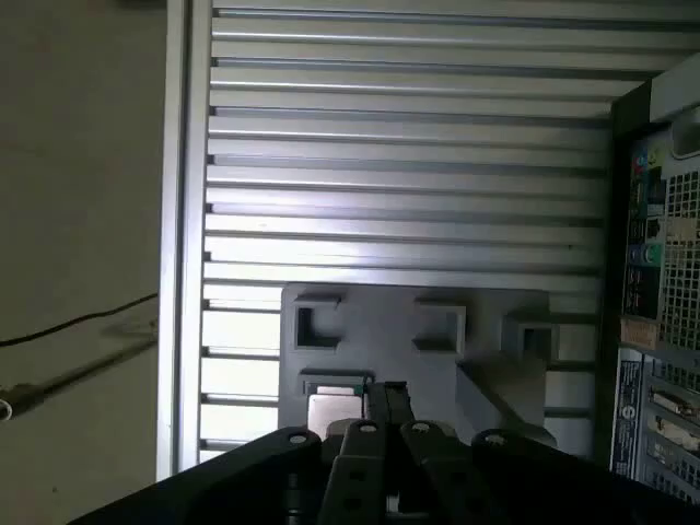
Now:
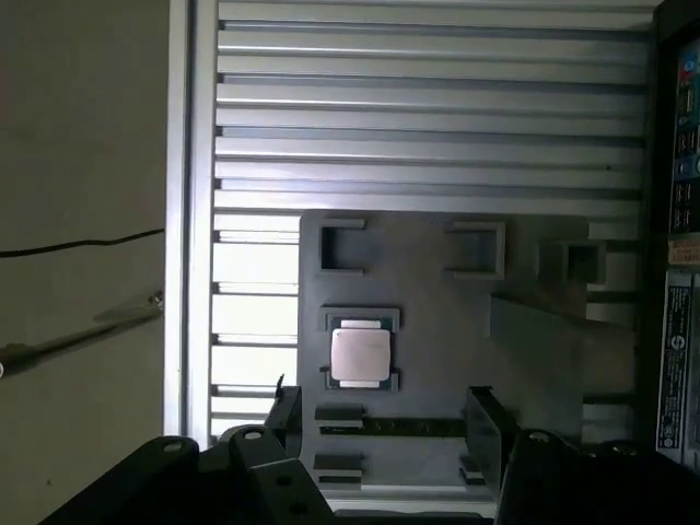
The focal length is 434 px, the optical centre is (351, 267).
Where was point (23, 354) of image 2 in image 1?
[31, 394]
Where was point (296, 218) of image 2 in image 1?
[279, 289]
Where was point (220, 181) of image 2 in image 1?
[209, 253]
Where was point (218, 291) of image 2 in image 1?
[207, 354]
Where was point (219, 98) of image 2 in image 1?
[209, 178]
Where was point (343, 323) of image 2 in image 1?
[319, 389]
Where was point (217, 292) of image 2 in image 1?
[206, 355]
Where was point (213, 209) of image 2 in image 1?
[203, 280]
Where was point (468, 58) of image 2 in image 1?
[440, 143]
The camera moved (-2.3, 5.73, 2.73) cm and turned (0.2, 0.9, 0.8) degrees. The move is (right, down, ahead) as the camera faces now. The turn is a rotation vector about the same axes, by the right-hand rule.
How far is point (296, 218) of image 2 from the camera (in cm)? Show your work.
Match in image 1: (279, 289)
Lens distortion: small
Without the rotation = (279, 289) rotated by (-0.2, -0.9, -0.8) degrees = (272, 292)
Disparity in y = 292 − 218 = 74 px
Pixels from centre = 292 − 267 = 25 px
Depth = (focal length × move down − pixels from centre × move ahead) / disparity = (434 × 5.73 − 25 × 2.73) / 74 = (2486.82 − 68.25) / 74 = 2418.57 / 74 = 32.7 cm
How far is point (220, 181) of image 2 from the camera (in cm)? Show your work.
Match in image 1: (209, 253)
Lens distortion: small
Without the rotation = (209, 253) rotated by (-0.2, -0.9, -0.8) degrees = (201, 256)
Disparity in y = 256 − 181 = 75 px
Pixels from centre = 256 − 267 = -11 px
Depth = (focal length × move down − pixels from centre × move ahead) / disparity = (434 × 5.73 − (-11) × 2.73) / 75 = (2486.82 − (-30.03)) / 75 = 2516.85 / 75 = 33.6 cm
